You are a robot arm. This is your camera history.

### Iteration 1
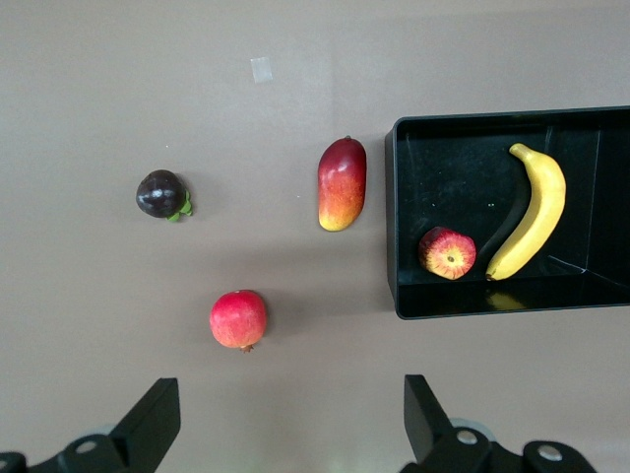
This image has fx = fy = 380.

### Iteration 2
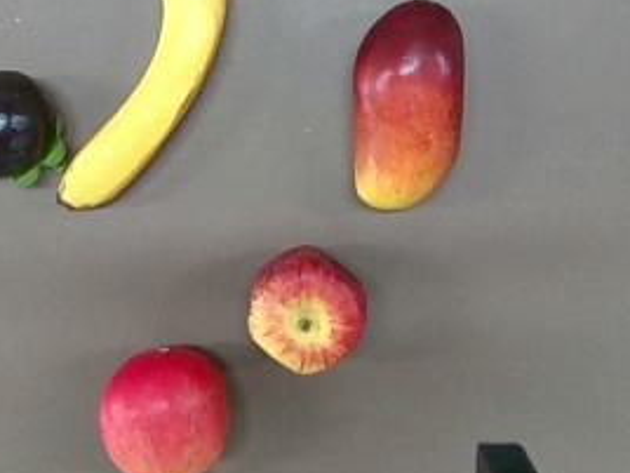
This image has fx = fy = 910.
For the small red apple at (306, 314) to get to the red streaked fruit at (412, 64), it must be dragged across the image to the right.
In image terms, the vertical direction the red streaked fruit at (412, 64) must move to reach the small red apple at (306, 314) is down.
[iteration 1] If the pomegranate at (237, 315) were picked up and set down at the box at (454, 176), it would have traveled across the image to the right.
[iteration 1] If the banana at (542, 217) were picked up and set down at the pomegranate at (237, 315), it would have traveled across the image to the left.
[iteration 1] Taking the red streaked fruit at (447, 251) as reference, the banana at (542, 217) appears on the right side in the photo.
